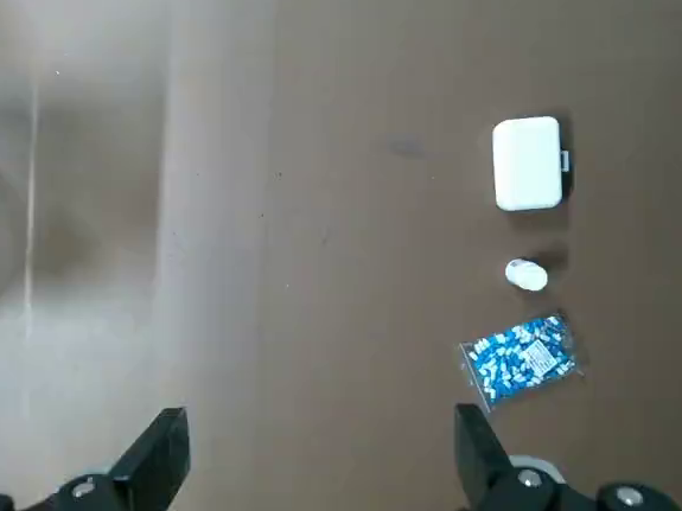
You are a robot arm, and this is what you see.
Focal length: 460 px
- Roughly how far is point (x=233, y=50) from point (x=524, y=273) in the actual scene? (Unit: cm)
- 44.4 cm or so.
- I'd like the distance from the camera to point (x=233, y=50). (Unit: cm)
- Roughly 55.8 cm from the viewpoint.
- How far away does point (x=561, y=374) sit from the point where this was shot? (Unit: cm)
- 58.3 cm.
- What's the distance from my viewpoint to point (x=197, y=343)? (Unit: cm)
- 60.0 cm, roughly.
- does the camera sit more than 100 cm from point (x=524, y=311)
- no
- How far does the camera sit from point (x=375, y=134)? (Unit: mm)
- Approximately 568 mm.
